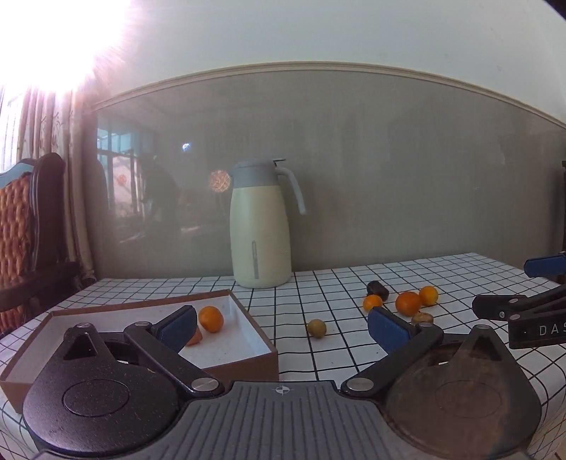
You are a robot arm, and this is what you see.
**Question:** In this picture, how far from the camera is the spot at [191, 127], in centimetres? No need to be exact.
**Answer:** Approximately 64 cm.

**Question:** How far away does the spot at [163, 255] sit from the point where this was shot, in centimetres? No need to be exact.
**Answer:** Approximately 69 cm.

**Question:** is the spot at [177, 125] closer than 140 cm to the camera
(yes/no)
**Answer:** Yes.

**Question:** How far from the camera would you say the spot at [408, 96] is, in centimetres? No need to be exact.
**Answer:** Approximately 62 cm.

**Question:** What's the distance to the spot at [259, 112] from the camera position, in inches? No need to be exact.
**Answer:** Approximately 25 in.

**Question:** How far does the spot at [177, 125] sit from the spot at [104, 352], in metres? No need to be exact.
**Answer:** Approximately 0.71 m.

